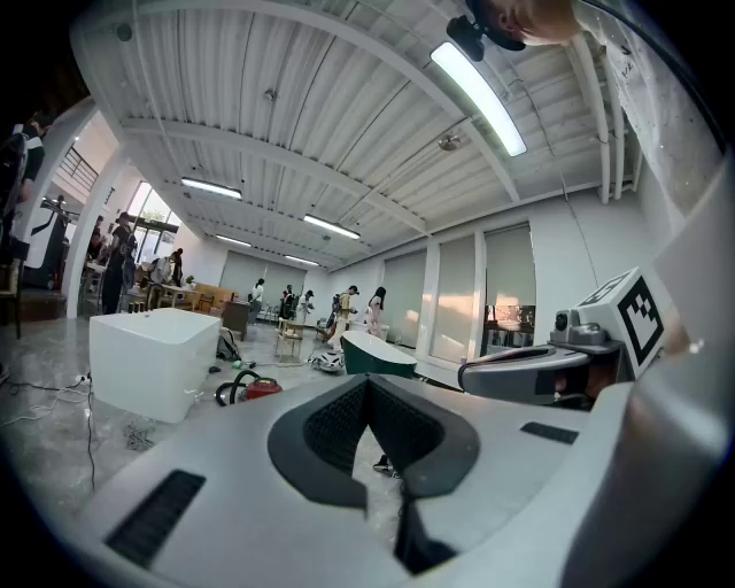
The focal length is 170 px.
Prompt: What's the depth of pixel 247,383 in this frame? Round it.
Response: 1.55 meters.

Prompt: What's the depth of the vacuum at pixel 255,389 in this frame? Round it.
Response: 0.82 meters.

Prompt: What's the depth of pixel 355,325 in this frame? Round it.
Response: 4.22 meters.

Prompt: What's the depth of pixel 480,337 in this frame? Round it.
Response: 2.26 meters.

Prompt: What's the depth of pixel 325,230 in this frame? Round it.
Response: 4.06 meters.

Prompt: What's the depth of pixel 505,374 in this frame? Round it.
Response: 0.10 meters.

